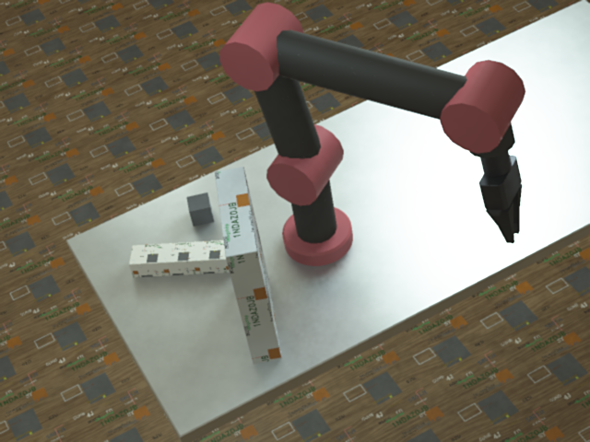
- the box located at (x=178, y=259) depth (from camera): 2.28 m
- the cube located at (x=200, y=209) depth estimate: 2.35 m
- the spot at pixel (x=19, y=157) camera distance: 3.85 m
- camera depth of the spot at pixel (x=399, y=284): 2.22 m
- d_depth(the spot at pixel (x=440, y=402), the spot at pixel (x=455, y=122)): 1.15 m
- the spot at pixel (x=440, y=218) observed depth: 2.31 m
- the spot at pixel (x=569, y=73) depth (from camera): 2.54 m
